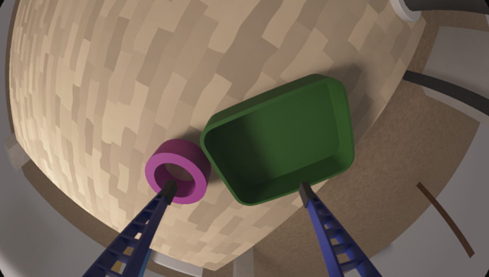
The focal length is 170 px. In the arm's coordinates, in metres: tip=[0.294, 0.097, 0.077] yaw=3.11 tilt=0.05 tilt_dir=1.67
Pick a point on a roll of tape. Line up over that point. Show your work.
Roll of tape: pixel (185, 158)
Spot straight below the gripper: (240, 125)
Gap right in the image ≈ -0.081 m
Gap up in the image ≈ -0.036 m
Image right, in the arm's axes = (cos(yaw), sin(yaw)) = (cos(3.11), sin(3.11)) = (-1.000, 0.032)
Image up, in the arm's axes = (-sin(yaw), cos(yaw)) = (-0.032, -1.000)
Move = gap right * image right + gap up * image up = -0.081 * (-1.000, 0.032) + (-0.036) * (-0.032, -1.000) = (0.082, 0.033) m
New position = tip + move = (0.294, 0.097) + (0.082, 0.033) = (0.376, 0.130) m
Length of the move = sqrt(0.082^2 + 0.033^2) = 0.088 m
Lined up before the move (within 0.02 m)? 0.088 >= 0.02, so no
